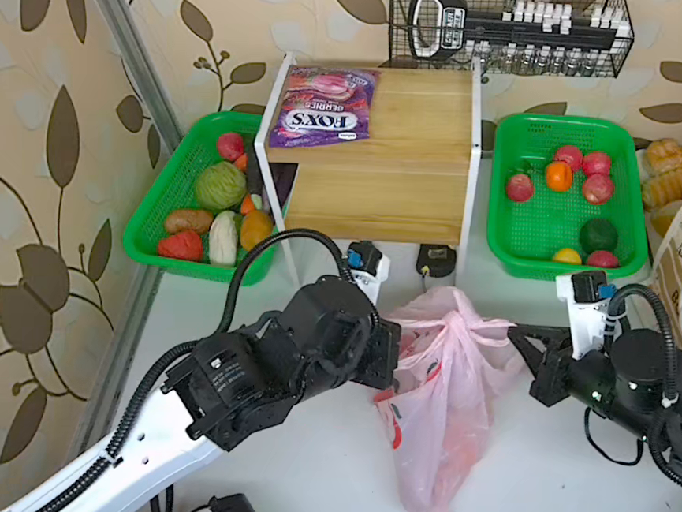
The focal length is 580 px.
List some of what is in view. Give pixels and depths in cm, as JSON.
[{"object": "red apple", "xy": [519, 188], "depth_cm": 111.0}, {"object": "green avocado", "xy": [594, 235], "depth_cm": 102.8}, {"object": "red strawberry", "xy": [177, 244], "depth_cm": 99.9}, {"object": "green cabbage", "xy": [220, 184], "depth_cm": 105.8}]
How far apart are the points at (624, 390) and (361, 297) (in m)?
0.255
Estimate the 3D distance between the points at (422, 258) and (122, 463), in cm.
64.7
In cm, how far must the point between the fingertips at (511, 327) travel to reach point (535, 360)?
5.0
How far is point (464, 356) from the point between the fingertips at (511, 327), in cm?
7.0
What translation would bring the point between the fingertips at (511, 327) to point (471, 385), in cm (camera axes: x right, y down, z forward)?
-5.0, 6.5, -1.7
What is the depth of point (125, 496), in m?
0.421
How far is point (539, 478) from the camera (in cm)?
83.2
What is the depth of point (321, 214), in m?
0.913
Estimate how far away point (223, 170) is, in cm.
107.6
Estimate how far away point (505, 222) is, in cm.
111.2
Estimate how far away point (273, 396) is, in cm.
47.7
